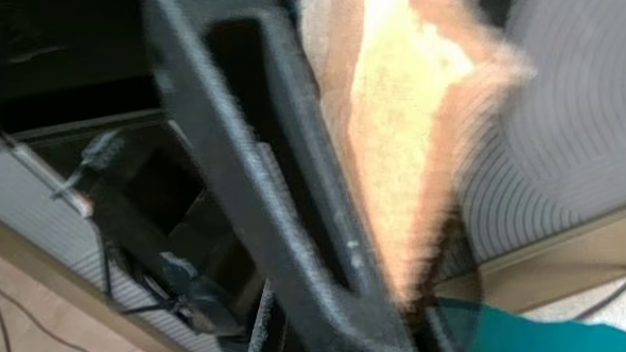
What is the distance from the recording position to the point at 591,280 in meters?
0.95

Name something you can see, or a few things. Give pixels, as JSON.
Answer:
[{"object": "cardboard", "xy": [404, 101]}]

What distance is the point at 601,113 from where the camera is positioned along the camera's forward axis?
788mm

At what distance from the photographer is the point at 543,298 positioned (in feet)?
3.20

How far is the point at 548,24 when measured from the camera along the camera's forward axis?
720 millimetres

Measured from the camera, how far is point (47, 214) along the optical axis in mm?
880
